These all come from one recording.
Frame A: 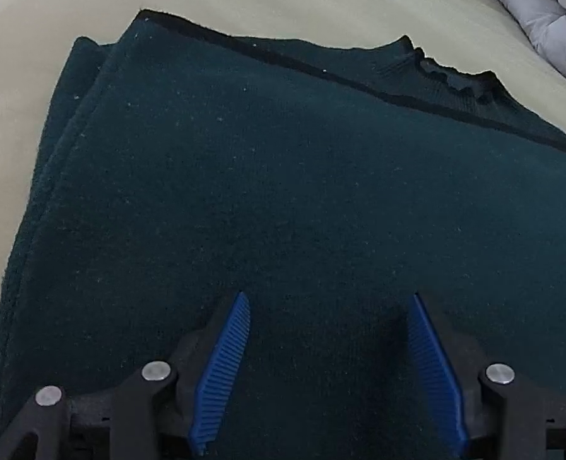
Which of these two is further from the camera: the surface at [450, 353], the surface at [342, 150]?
The surface at [342, 150]
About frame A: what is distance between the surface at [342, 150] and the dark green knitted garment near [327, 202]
3.5 cm
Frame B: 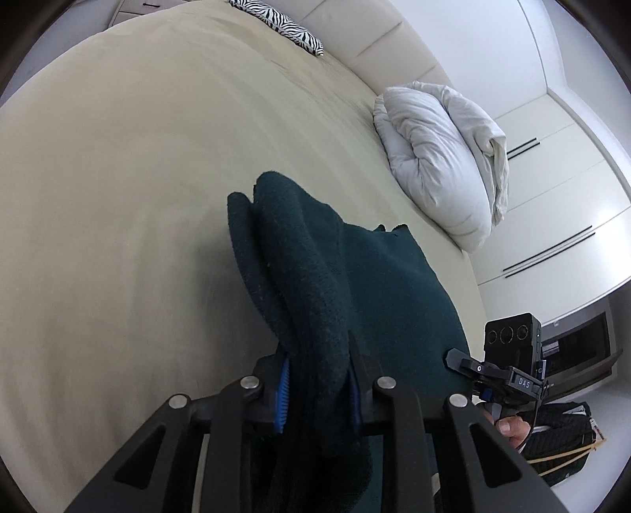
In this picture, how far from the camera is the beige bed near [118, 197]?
12.3 cm
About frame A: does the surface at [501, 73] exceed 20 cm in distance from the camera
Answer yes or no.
Yes
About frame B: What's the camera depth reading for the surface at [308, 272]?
10.0 cm
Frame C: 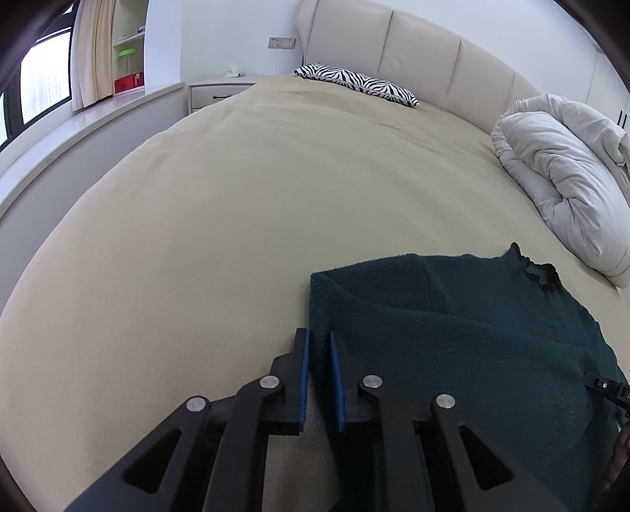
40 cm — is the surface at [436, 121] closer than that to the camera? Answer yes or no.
No
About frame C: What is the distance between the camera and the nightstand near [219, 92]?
107.5 cm
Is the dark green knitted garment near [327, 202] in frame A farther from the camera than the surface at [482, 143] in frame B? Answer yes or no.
No
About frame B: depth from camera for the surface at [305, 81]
51.6 cm
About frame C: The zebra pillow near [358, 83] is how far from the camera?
85.3 cm
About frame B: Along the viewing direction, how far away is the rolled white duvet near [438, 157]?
56.0 cm
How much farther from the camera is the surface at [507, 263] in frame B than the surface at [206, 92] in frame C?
46.4 cm
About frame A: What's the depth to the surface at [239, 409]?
10.8 cm
